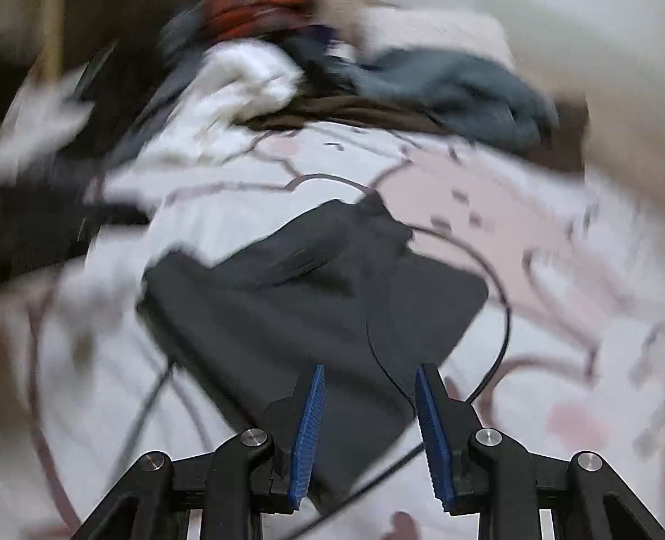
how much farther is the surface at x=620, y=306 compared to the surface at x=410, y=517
About 16.0 cm
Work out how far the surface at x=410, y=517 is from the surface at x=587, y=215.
About 54.7 cm
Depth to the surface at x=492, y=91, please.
About 54.8 cm
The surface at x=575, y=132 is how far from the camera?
About 63.9 cm
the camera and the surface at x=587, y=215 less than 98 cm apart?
Yes
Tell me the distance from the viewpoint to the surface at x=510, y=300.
About 27.9 cm
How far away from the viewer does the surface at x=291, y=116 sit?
About 50.7 cm
